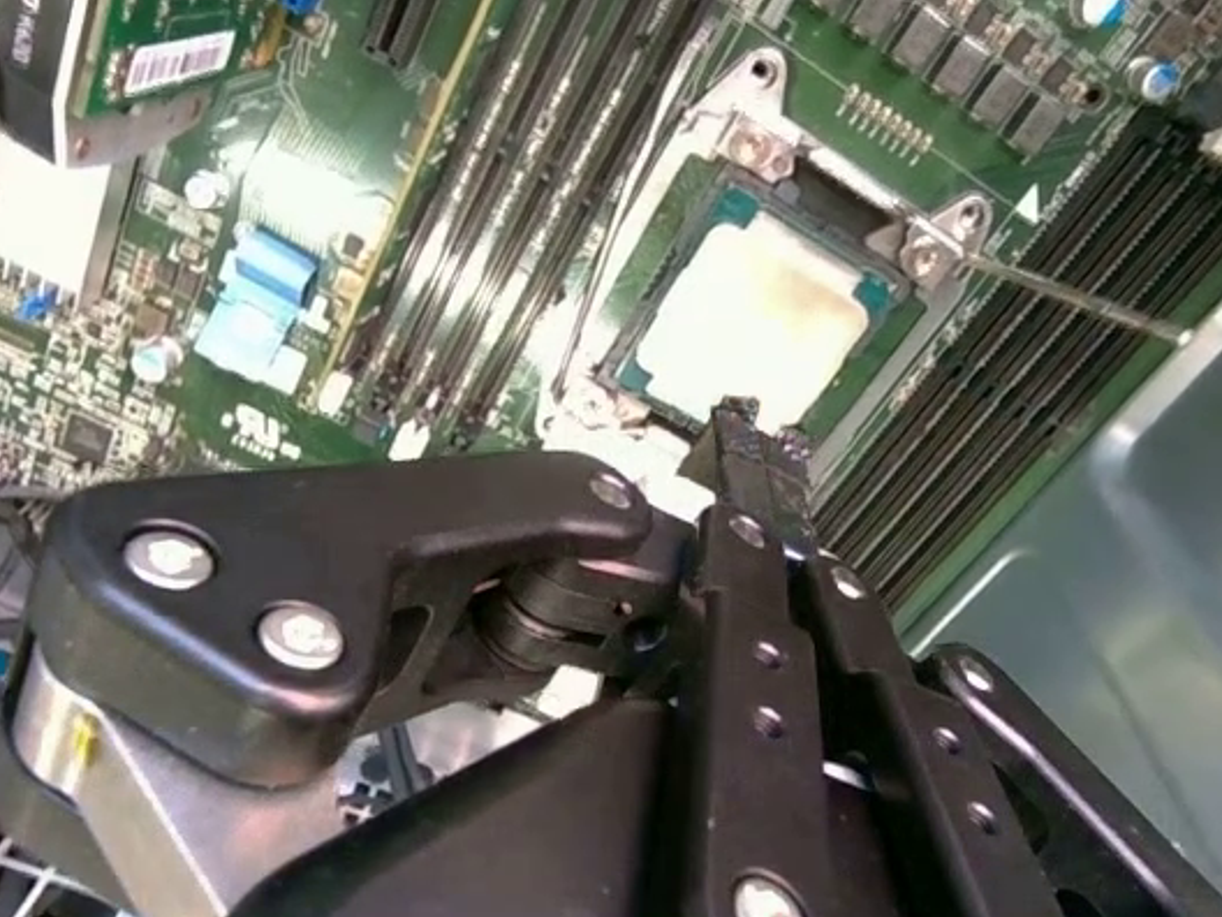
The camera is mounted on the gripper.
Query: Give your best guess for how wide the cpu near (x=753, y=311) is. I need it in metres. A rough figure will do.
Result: Probably around 0.04 m.
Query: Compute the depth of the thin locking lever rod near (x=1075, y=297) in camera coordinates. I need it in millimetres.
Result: Around 209 mm.
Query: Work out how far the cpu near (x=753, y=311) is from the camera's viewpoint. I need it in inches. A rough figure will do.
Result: Estimated at 8 in.
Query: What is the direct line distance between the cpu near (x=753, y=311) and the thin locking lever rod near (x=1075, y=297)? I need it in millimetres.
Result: My estimate is 74 mm.
